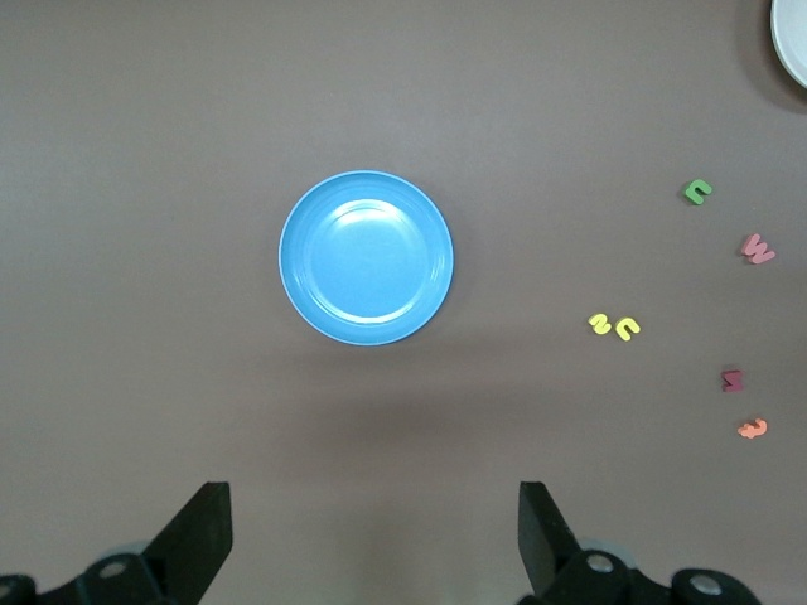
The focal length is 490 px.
How far does the hand need to go straight ahead to be even with the blue plate at pixel (366, 240)?
Answer:
Still 41.3 cm.
up or down in the picture so the gripper points at the blue plate at pixel (366, 240)
Answer:
Needs to go up.
distance left right from fingers to the blue plate at pixel (366, 240)?
Answer:
Something like 3.8 cm left.
